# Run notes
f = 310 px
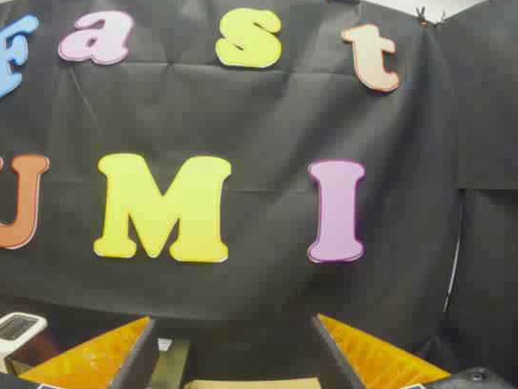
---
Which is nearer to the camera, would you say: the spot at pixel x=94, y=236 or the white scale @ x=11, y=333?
white scale @ x=11, y=333
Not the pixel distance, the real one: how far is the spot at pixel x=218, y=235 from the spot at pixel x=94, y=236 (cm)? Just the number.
32.4
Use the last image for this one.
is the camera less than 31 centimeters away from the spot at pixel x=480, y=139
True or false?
False
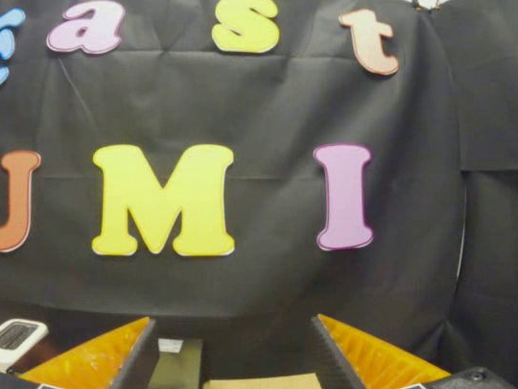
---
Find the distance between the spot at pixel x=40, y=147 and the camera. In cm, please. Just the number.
64.1
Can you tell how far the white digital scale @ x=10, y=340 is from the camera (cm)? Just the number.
42.9
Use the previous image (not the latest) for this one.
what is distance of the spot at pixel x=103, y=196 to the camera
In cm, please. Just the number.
72.3
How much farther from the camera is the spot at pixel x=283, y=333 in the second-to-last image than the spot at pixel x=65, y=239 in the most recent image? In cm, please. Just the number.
10.7
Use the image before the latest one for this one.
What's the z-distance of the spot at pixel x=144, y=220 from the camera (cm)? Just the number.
73.6
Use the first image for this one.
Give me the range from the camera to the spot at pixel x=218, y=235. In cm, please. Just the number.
75.7
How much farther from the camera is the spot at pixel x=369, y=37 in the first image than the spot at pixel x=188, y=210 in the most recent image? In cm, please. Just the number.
10.8
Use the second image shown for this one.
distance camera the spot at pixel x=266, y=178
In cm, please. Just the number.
74.7
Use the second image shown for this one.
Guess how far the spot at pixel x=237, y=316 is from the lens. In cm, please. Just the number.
70.3
